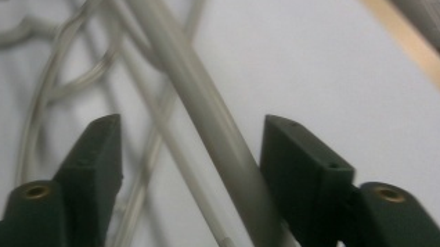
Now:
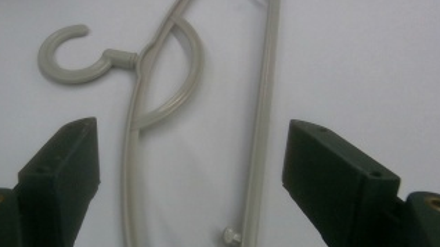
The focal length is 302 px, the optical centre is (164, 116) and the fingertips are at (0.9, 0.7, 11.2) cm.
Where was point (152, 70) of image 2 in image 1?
[71, 44]
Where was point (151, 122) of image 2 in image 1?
[61, 95]
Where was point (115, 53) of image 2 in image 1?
[36, 21]
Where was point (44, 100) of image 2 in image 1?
out of view
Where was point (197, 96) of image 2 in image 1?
[109, 75]
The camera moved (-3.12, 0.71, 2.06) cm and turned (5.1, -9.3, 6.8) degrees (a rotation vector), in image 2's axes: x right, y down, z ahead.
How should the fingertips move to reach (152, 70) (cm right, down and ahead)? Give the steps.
Same point in image 1: (71, 44)
Lens distortion: small
With the camera's turn undone = (71, 44) rotated by (-5.1, 9.3, -6.8) degrees = (118, 82)
Shift in x = 118 − 152 = -34 px
Pixels from centre = 118 − 164 = -46 px
Depth = (focal length × move right − pixels from centre × move ahead) ÷ shift = (302 × (-3.12) − (-46) × 2.06) ÷ (-34) = (-942.24 − (-94.76)) ÷ (-34) = -847.48 ÷ (-34) = 24.9 cm
Right of the camera = (x − centre x) × depth ÷ focal length = (152 − 164) × 24.9 ÷ 302 = -1.0 cm
Down from the camera = (y − centre y) × depth ÷ focal length = (70 − 116) × 24.9 ÷ 302 = -3.8 cm
From the fingertips = (right, down, depth) − fingertips = (-1.0, -3.8, 24.9) − (0.9, 0.7, 11.2) = (-1.9, -4.5, 13.7) cm
If I closed now, would that point be between the fingertips? no
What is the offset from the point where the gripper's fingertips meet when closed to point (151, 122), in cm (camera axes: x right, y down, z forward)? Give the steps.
Same point in image 1: (61, 95)
Lens distortion: small
With the camera's turn undone = (61, 95) rotated by (-5.1, 9.3, -6.8) degrees = (113, 131)
Shift in x = 113 − 151 = -38 px
Pixels from centre = 113 − 164 = -51 px
Depth = (focal length × move right − pixels from centre × move ahead) ÷ shift = (302 × (-3.12) − (-51) × 2.06) ÷ (-38) = (-942.24 − (-105.06)) ÷ (-38) = -837.18 ÷ (-38) = 22.0 cm
Right of the camera = (x − centre x) × depth ÷ focal length = (151 − 164) × 22.0 ÷ 302 = -0.9 cm
Down from the camera = (y − centre y) × depth ÷ focal length = (122 − 116) × 22.0 ÷ 302 = 0.4 cm
From the fingertips = (right, down, depth) − fingertips = (-0.9, 0.4, 22.0) − (0.9, 0.7, 11.2) = (-1.8, -0.3, 10.8) cm
If I closed now, would that point be between the fingertips? no
